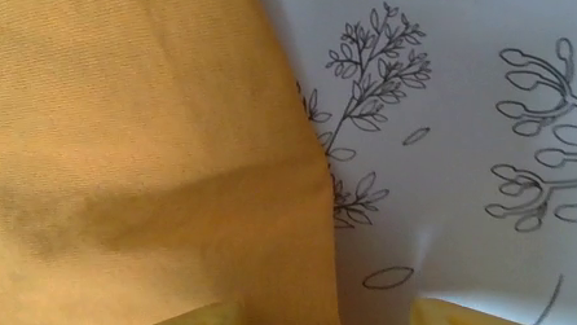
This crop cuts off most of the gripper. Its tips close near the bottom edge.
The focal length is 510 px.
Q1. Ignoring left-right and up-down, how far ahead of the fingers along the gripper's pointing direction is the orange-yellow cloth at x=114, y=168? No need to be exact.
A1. Close to 3 cm.

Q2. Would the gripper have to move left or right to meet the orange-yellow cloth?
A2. I'd say left.

